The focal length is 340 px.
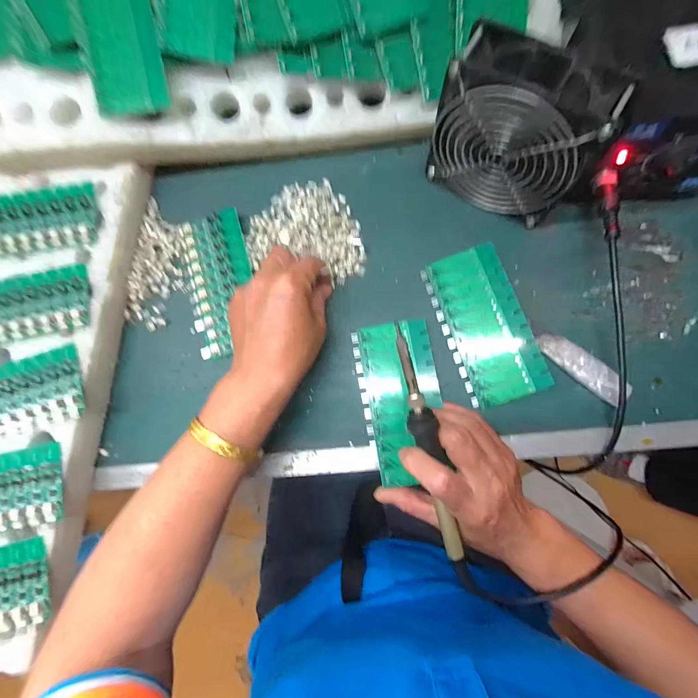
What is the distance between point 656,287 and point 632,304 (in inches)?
1.03

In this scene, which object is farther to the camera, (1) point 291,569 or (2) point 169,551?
(1) point 291,569

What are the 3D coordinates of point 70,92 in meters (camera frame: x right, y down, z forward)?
(-0.250, -0.230, 0.302)

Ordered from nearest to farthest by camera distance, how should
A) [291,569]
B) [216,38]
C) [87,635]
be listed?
1. [87,635]
2. [216,38]
3. [291,569]

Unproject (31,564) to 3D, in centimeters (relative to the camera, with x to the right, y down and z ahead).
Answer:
(-25.5, 17.3, 27.1)

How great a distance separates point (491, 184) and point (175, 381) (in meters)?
0.342

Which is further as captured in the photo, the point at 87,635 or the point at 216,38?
the point at 216,38

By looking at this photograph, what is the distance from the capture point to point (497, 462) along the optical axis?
0.818 feet

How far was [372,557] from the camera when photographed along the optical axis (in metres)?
0.369

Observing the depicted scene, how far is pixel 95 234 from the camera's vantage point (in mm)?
315

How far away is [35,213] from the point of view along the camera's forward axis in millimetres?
318

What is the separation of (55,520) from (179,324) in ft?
0.617

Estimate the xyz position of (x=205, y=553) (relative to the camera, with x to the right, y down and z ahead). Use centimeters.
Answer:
(-10.1, 14.4, 23.7)

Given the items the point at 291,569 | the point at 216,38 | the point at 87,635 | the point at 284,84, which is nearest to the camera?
the point at 87,635

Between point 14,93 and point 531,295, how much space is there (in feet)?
1.650

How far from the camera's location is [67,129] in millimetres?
306

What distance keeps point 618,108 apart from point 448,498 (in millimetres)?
273

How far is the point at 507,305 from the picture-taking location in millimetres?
300

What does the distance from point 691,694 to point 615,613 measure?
0.056 metres

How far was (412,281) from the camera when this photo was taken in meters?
0.323

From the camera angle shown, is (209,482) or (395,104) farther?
(395,104)

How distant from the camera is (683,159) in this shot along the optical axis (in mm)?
262

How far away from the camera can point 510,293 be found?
300 millimetres
